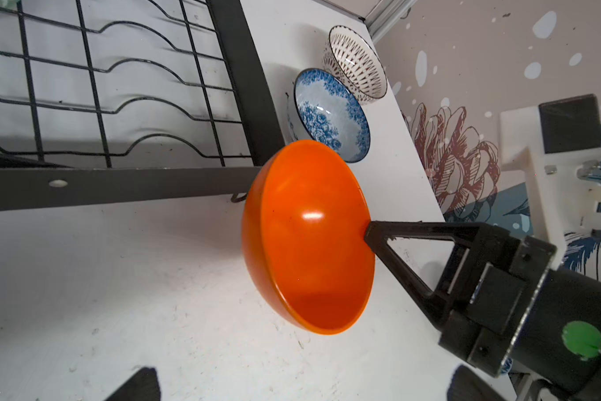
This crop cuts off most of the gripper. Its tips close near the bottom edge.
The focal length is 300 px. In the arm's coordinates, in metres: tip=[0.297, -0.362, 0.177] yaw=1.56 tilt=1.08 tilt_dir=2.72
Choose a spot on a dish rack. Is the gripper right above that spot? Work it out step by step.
Dish rack: pixel (90, 95)
Where the gripper would land: (161, 380)
Error right in the picture ≈ -0.095 m
Error up in the picture ≈ 0.190 m
Picture right, in the arm's axes = (cos(yaw), sin(yaw)) = (cos(1.56), sin(1.56)) = (0.011, 1.000)
Picture up, in the arm's axes = (-sin(yaw), cos(yaw)) = (-1.000, 0.011)
Move = error right × picture right + error up × picture up = -0.095 × (0.011, 1.000) + 0.190 × (-1.000, 0.011) = (-0.191, -0.093) m
Target = tip + move = (0.297, -0.362) + (-0.191, -0.093) = (0.106, -0.455) m
Distance to move = √((-0.191)² + (-0.093)²) = 0.212 m
Lined up (within 0.02 m)? 0.212 ≥ 0.02, so no
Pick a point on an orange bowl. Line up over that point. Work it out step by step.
Orange bowl: pixel (305, 220)
Where the gripper would land: (161, 380)
Error right in the picture ≈ 0.058 m
Error up in the picture ≈ 0.098 m
Picture right, in the arm's axes = (cos(yaw), sin(yaw)) = (cos(1.56), sin(1.56)) = (0.011, 1.000)
Picture up, in the arm's axes = (-sin(yaw), cos(yaw)) = (-1.000, 0.011)
Move = error right × picture right + error up × picture up = 0.058 × (0.011, 1.000) + 0.098 × (-1.000, 0.011) = (-0.097, 0.059) m
Target = tip + move = (0.297, -0.362) + (-0.097, 0.059) = (0.200, -0.303) m
Distance to move = √((-0.097)² + 0.059²) = 0.114 m
Already lined up (within 0.02 m)? 0.114 ≥ 0.02, so no
